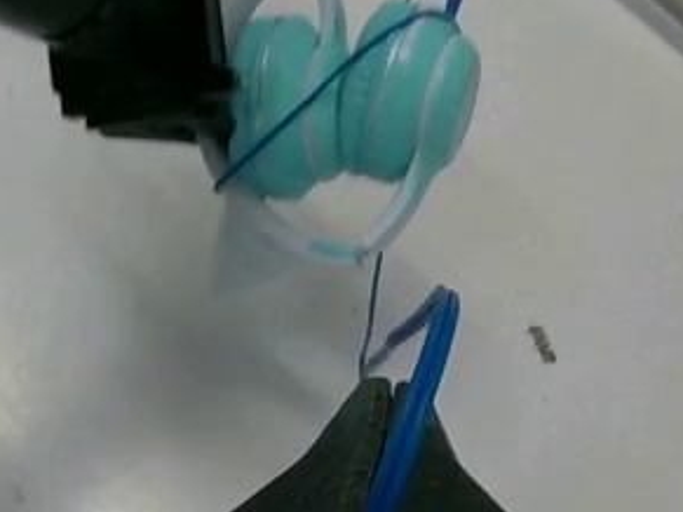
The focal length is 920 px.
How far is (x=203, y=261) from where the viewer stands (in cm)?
60.3

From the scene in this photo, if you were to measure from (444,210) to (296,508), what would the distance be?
0.572m

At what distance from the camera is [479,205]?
66.2cm

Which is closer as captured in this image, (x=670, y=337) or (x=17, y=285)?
(x=17, y=285)

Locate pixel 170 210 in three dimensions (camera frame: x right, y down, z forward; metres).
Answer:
(-0.111, -0.030, 0.615)

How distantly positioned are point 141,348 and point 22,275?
8.6cm

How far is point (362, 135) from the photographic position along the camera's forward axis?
0.430 m

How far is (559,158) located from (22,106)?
1.257ft

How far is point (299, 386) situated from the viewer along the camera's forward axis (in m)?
0.575

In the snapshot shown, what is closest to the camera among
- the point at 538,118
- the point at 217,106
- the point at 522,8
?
the point at 217,106

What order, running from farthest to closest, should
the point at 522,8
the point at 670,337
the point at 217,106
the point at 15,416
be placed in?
the point at 522,8 → the point at 670,337 → the point at 15,416 → the point at 217,106

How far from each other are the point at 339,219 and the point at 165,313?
5.28 inches

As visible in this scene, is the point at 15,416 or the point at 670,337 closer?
the point at 15,416

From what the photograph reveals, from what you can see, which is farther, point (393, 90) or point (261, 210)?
point (261, 210)

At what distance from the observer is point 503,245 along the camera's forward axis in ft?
2.133

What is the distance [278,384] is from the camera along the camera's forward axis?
0.573 meters

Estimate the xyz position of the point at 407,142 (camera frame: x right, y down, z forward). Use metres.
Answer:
(0.031, -0.052, 0.428)

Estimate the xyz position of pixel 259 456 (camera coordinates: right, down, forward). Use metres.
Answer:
(-0.048, 0.119, 0.550)

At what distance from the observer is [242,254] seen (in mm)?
607

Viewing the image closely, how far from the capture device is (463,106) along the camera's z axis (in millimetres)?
439

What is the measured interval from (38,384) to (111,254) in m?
0.093

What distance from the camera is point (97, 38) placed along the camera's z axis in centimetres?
36.5

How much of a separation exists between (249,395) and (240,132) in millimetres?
195
